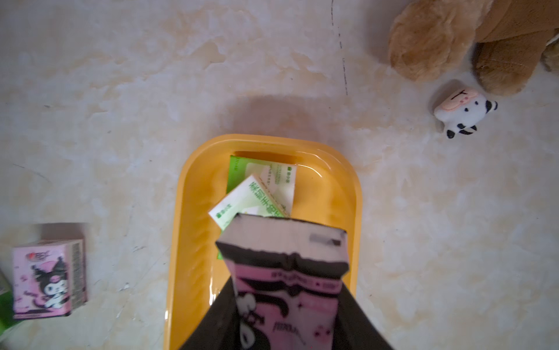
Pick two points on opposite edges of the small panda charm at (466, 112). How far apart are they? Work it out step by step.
Real size ≈ 4.4 cm
Edges: (451, 94), (476, 124)
Apparent size = √((476 − 451)² + (124 − 94)²) = 39 px
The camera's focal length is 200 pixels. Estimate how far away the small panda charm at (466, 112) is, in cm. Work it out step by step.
Depth = focal length × real size / apparent size = 200 × 4.4 / 39 = 22.6 cm
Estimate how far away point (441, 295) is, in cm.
24.7
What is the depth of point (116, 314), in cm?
23.7
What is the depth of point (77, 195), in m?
0.238
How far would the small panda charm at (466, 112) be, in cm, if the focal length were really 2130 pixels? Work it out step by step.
Depth = focal length × real size / apparent size = 2130 × 4.4 / 39 = 240.3 cm
